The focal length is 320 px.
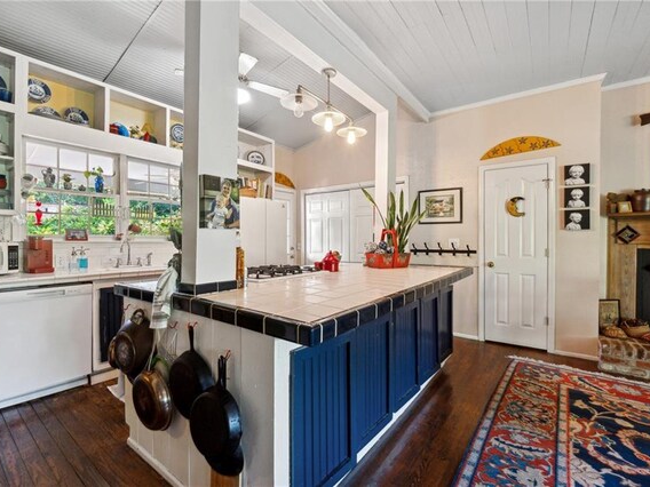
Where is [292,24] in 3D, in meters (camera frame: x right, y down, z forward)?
(-0.22, -1.47, 2.15)

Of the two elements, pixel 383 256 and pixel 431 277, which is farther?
pixel 383 256

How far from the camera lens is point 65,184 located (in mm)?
2935

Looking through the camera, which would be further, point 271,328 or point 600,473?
point 600,473

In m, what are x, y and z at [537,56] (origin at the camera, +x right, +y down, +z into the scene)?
(1.89, -1.67, 2.96)

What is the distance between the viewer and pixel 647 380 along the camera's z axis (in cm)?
287

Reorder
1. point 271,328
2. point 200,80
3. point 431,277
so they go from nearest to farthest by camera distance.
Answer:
1. point 271,328
2. point 200,80
3. point 431,277

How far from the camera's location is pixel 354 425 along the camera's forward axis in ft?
4.99

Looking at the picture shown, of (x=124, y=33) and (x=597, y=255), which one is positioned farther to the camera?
(x=597, y=255)

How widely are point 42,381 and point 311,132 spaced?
13.9ft

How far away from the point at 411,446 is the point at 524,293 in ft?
8.26

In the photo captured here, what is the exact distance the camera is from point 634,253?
335 cm

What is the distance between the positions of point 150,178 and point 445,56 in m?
3.22

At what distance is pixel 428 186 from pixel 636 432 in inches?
116

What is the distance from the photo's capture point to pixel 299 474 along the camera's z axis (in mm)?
1219

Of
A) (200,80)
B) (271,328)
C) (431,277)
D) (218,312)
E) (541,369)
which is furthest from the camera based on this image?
(541,369)

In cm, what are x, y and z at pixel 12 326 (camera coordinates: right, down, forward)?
(-219, 58, 217)

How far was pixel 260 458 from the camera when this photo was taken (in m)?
1.16

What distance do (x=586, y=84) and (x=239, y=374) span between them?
4159 millimetres

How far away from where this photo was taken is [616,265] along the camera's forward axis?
3428 millimetres

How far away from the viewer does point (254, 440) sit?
1169 millimetres

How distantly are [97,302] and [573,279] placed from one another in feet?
14.7

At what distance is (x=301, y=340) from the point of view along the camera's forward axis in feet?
3.09
